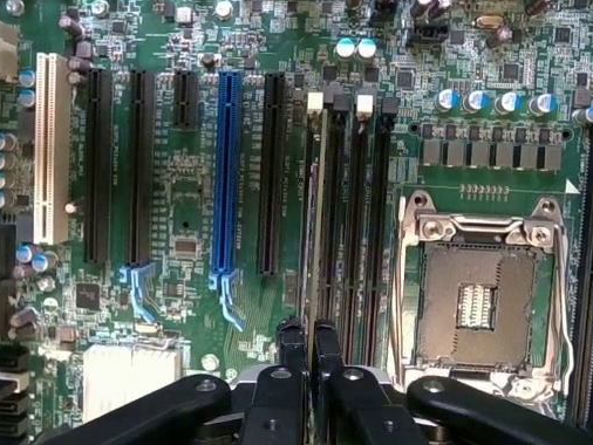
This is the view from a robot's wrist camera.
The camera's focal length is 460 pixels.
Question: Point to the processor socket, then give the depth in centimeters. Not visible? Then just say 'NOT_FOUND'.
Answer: (477, 302), 22 cm

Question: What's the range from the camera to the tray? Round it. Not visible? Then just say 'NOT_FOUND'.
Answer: NOT_FOUND

